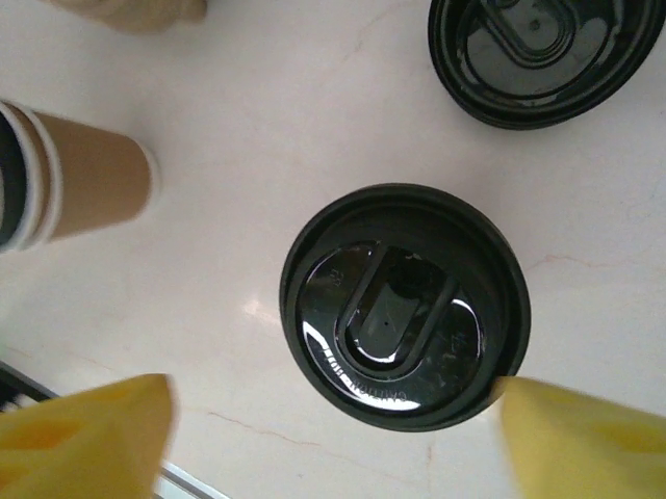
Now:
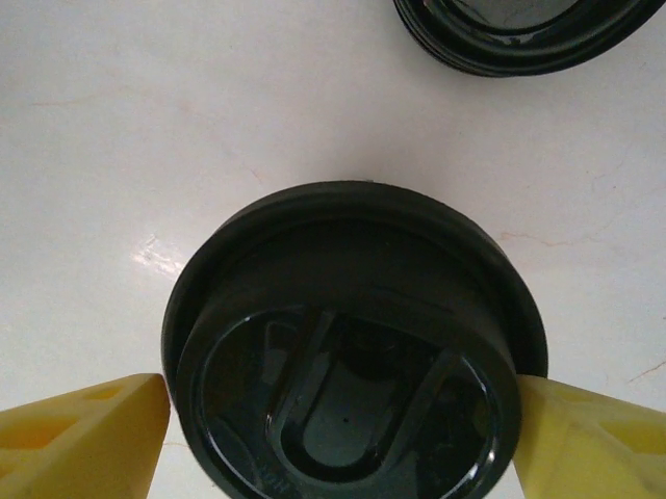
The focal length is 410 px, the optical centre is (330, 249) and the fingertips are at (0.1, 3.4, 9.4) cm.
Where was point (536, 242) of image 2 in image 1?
[578, 263]
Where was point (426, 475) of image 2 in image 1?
[435, 378]
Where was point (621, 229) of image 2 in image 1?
[660, 252]
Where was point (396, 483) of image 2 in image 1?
[415, 381]
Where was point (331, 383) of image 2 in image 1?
[380, 297]
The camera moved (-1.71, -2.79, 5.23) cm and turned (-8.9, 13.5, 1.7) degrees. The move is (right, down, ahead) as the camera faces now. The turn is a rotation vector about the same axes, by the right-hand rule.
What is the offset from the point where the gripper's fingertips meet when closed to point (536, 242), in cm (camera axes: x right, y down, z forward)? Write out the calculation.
Same point in image 1: (578, 263)
Lens distortion: small
Without the rotation = (578, 263) rotated by (8.9, -13.5, -1.7) degrees = (461, 195)
Disparity in x = 461 - 536 = -75 px
Pixels from centre = 461 - 330 = 131 px
Depth = (focal length * move right - pixels from centre * move ahead) / disparity = (410 * (-1.71) - 131 * 5.23) / (-75) = (-701.1 - 685.13) / (-75) = -1386.23 / (-75) = 18.5 cm
Right of the camera = (x - centre x) * depth / focal length = (536 - 330) * 18.5 / 410 = 9.3 cm
Down from the camera = (y - centre y) * depth / focal length = (242 - 249) * 18.5 / 410 = -0.3 cm
From the fingertips = (right, down, depth) - fingertips = (9.3, -0.3, 18.5) - (0.1, 3.4, 9.4) = (9.2, -3.7, 9.1) cm
Between the fingers? no
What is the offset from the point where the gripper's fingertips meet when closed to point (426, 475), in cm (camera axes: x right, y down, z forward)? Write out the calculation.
Same point in image 1: (435, 378)
Lens distortion: small
Without the rotation = (435, 378) rotated by (8.9, -13.5, -1.7) degrees = (337, 306)
Disparity in y = 306 - 475 = -169 px
Pixels from centre = 306 - 249 = 57 px
Depth = (focal length * move down - pixels from centre * move ahead) / disparity = (410 * (-2.79) - 57 * 5.23) / (-169) = (-1143.9 - 298.11) / (-169) = -1442.01 / (-169) = 8.5 cm
Right of the camera = (x - centre x) * depth / focal length = (426 - 330) * 8.5 / 410 = 2.0 cm
Down from the camera = (y - centre y) * depth / focal length = (475 - 249) * 8.5 / 410 = 4.7 cm
From the fingertips = (right, down, depth) - fingertips = (2.0, 4.7, 8.5) - (0.1, 3.4, 9.4) = (1.9, 1.3, -0.9) cm
Between the fingers? yes
